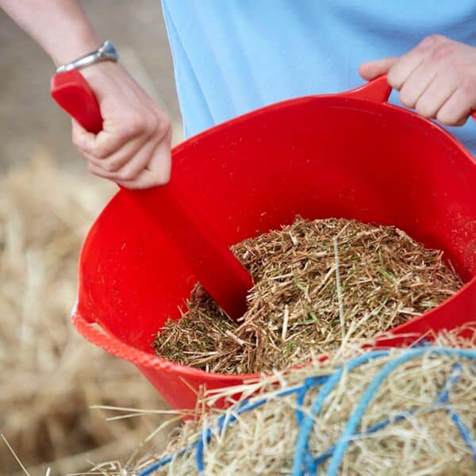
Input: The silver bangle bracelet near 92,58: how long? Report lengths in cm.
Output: 5.9
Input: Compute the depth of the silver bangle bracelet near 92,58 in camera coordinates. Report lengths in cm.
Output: 109.1
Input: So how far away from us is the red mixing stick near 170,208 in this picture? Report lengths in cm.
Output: 117.2
